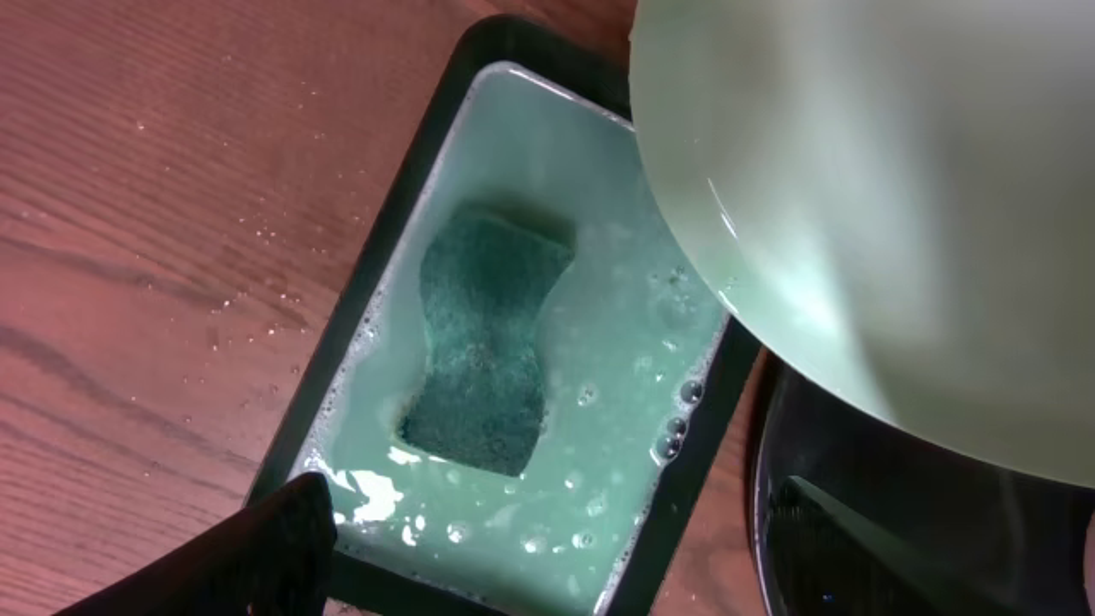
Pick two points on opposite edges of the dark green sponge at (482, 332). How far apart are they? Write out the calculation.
Physical span ≈ 12.1 cm
Opposite edges: (460, 463), (502, 224)
Apparent span = √((502 - 460)² + (463 - 224)²) = 243 px
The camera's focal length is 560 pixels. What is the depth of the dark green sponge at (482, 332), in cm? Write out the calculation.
Depth = focal length · physical span / apparent span = 560 · 12.1 / 243 = 27.9 cm
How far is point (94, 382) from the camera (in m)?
0.26
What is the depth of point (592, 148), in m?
0.29
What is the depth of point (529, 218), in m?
0.28
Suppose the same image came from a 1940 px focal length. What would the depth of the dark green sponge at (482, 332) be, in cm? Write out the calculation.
Depth = focal length · physical span / apparent span = 1940 · 12.1 / 243 = 96.6 cm
